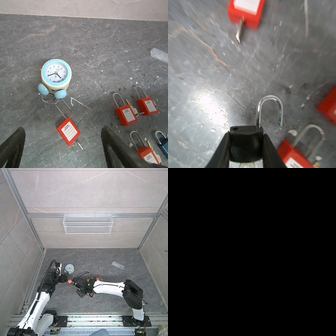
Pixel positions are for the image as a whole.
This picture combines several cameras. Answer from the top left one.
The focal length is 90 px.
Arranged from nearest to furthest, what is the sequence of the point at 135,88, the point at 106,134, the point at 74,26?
the point at 106,134 → the point at 135,88 → the point at 74,26

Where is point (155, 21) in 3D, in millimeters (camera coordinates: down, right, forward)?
(-359, 419, 662)

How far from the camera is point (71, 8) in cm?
42.6

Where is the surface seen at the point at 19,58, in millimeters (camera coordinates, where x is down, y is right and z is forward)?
(-78, -211, 268)

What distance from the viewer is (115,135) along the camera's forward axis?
0.091m

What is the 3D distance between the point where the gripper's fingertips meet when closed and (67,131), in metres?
0.142

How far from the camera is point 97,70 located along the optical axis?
14.02 inches

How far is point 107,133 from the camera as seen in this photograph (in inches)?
3.69

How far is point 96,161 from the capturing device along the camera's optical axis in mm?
241

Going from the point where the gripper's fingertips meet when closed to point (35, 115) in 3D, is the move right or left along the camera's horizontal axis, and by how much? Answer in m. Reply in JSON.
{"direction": "left", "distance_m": 0.104}

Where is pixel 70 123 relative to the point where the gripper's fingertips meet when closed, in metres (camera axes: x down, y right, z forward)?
(0.042, -0.014, 0.138)

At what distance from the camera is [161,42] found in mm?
568

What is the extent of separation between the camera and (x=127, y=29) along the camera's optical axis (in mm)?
531

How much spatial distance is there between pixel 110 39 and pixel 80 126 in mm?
373

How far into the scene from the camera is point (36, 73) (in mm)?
269

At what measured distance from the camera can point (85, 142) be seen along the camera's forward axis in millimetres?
248

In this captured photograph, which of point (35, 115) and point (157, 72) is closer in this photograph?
point (35, 115)

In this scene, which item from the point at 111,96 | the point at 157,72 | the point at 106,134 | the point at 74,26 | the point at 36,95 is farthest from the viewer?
the point at 157,72

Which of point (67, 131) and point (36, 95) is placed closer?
point (67, 131)

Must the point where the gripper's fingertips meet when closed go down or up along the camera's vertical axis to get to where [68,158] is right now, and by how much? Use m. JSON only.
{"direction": "down", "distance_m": 0.113}

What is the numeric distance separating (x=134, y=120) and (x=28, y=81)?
314 millimetres

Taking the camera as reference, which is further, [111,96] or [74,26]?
[74,26]

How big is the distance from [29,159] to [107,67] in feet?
1.142

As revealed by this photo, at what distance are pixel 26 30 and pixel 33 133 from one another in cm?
34.0

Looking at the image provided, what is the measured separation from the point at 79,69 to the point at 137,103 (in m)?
0.217

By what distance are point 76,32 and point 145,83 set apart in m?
0.323

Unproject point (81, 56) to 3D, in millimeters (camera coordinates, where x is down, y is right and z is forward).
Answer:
(-99, -13, 358)
